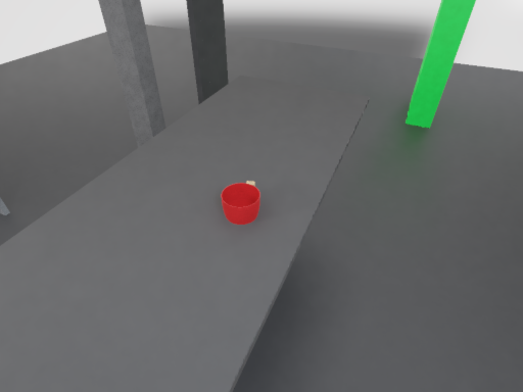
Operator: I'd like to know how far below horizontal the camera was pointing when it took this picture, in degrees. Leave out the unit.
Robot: 40
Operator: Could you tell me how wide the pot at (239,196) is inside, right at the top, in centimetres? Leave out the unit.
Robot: 11
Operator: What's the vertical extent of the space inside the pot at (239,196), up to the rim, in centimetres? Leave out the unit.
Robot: 7
